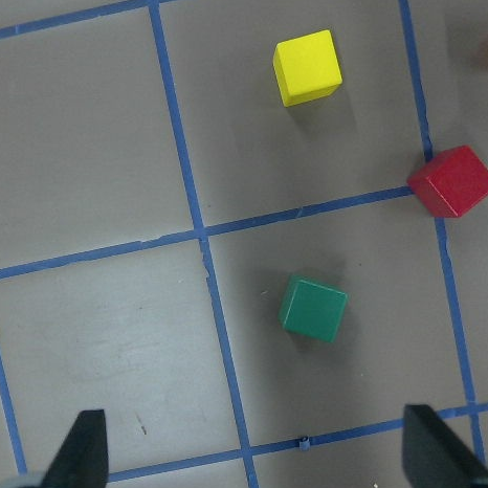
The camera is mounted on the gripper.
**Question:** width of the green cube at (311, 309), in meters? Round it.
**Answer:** 0.06 meters

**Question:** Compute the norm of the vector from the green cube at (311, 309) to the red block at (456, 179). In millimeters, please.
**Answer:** 177 millimeters

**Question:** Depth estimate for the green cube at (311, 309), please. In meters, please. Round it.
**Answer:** 0.45 meters

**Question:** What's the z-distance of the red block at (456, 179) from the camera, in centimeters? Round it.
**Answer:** 44 centimeters

